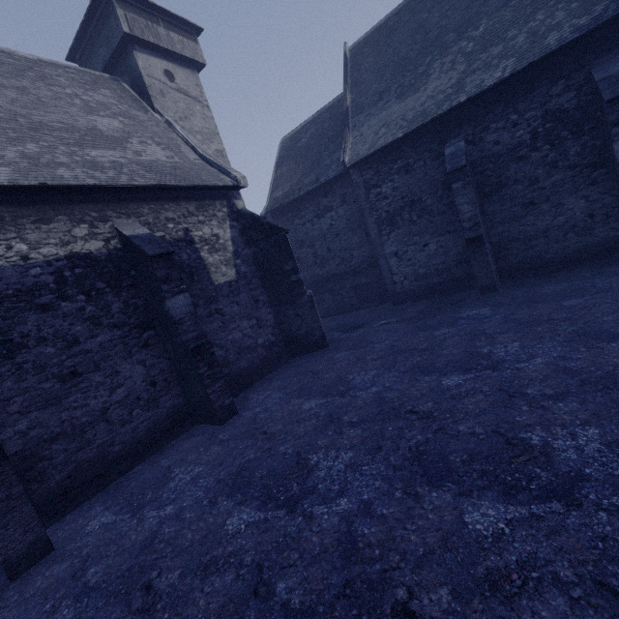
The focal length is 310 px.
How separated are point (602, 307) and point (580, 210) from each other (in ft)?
16.6

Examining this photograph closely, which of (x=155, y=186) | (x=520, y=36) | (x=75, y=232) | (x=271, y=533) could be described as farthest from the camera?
(x=520, y=36)

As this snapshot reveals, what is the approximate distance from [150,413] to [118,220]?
5259mm

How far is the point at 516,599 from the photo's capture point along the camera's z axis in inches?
102

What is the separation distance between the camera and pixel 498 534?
3143mm

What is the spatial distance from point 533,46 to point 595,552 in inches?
533

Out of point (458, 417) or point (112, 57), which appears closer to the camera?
point (458, 417)

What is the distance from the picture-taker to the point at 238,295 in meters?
11.0

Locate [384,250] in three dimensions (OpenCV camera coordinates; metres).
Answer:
(3.58, -2.84, 14.78)

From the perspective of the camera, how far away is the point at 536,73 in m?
10.1

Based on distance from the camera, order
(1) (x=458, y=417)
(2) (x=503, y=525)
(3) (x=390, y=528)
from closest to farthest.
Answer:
1. (2) (x=503, y=525)
2. (3) (x=390, y=528)
3. (1) (x=458, y=417)

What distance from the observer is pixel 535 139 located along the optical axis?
34.7ft

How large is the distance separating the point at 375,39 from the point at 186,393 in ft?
59.7

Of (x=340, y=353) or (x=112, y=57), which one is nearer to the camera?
(x=340, y=353)

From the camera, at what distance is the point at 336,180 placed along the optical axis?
15.8 metres

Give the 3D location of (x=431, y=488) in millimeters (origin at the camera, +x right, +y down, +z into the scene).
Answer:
(1568, 2300, 3967)

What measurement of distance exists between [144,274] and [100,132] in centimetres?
547

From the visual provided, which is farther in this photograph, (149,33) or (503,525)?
(149,33)

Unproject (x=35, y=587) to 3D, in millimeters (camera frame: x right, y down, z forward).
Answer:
(-4184, 4243, 4723)

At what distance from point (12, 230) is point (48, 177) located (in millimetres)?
1457

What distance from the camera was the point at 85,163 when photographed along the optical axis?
8.24 m

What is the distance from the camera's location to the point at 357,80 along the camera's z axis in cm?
1541

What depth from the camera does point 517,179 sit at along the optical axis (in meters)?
11.2
